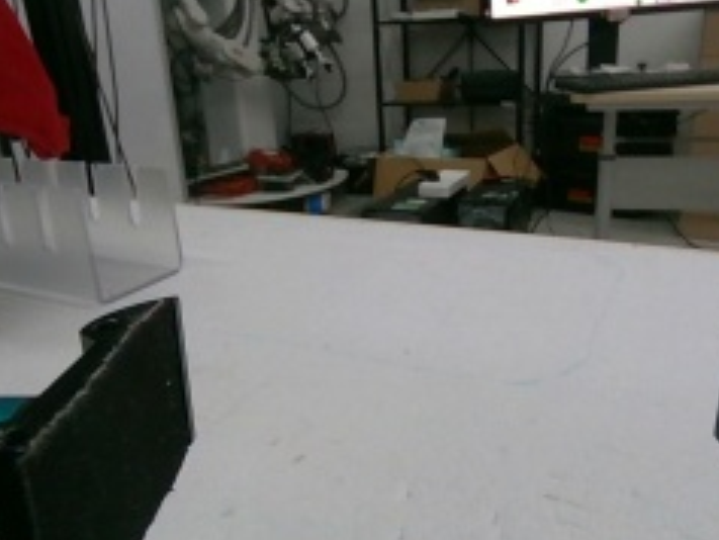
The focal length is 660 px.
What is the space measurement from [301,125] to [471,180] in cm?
187.7

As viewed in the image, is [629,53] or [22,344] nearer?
[22,344]

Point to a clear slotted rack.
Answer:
(1, 222)

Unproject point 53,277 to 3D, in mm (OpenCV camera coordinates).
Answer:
(-181, 5, 396)

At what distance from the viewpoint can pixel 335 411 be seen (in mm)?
254

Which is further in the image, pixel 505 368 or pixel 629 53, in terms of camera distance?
pixel 629 53

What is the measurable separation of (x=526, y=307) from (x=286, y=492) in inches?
6.90

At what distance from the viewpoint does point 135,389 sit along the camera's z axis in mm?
85

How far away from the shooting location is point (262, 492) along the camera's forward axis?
0.21 meters

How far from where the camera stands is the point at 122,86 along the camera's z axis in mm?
2332

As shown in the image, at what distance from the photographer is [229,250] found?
0.46m

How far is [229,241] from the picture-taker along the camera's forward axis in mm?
486

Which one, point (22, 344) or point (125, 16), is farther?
point (125, 16)

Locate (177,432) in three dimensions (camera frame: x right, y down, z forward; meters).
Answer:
(-0.027, 0.024, 0.098)

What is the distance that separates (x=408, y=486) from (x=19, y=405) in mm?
151

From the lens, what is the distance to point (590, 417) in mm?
236

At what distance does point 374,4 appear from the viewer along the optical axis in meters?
3.20

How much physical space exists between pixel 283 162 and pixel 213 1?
0.75m
